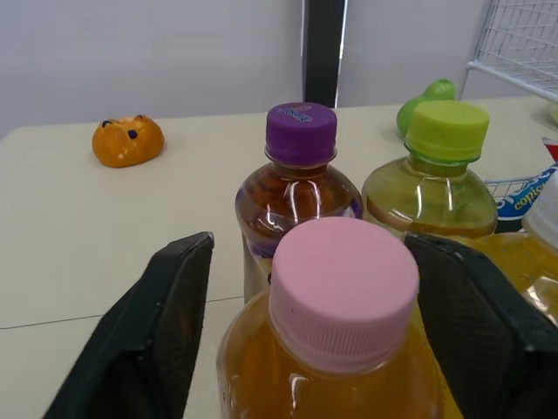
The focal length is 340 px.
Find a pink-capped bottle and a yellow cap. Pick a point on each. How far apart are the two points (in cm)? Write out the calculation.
Pink-capped bottle: pixel (326, 345), depth ≈ 6.4 cm
Yellow cap: pixel (446, 131), depth ≈ 12.5 cm
Difference across the image ≈ 7.5 cm
Depth difference = 12.5 - 6.4 = 6.1 cm
Straight-line distance = √(difference across the image² + depth difference²) = √(7.5² + 6.1²) = 9.7 cm
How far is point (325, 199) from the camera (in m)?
0.138
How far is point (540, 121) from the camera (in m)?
0.547
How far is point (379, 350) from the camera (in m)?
0.065
